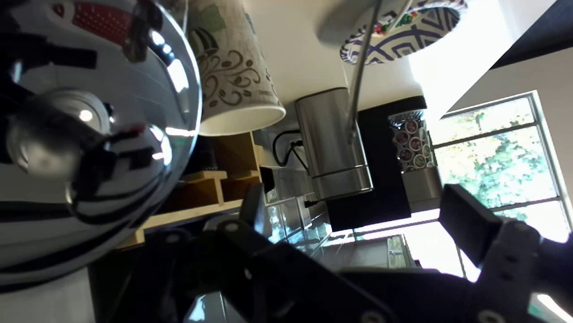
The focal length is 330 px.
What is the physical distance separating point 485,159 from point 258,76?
4.20 metres

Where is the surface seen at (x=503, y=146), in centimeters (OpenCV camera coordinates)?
(243.8, -18.5, 373.7)

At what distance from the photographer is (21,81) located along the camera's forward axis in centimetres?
11.1

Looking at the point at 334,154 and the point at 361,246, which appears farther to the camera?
the point at 361,246

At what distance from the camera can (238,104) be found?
0.904 ft

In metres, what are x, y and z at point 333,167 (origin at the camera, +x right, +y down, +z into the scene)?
(0.089, 0.009, 0.654)

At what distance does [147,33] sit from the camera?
0.442ft

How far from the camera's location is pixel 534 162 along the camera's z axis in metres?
3.64

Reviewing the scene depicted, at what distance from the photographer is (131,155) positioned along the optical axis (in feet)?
0.42

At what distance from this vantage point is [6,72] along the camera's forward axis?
10.6cm

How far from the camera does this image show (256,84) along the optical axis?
28.7 centimetres

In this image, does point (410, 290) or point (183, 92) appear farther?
point (183, 92)

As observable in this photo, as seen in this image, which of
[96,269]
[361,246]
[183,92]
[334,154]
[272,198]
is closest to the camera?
[183,92]

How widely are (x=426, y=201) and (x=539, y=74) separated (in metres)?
3.62

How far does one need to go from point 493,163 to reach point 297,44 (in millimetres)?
4086

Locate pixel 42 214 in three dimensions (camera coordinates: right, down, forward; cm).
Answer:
(-8.8, 1.9, 11.8)

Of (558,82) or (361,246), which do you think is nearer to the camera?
(361,246)

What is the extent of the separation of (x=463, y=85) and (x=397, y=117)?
18.5 centimetres

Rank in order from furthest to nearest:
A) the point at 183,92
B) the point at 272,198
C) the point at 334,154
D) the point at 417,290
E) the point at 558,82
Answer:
the point at 558,82
the point at 272,198
the point at 334,154
the point at 183,92
the point at 417,290

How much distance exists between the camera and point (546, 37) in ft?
10.44

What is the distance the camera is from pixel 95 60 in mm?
128

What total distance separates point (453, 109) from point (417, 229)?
1.48 meters

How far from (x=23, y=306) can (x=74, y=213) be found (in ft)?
0.77
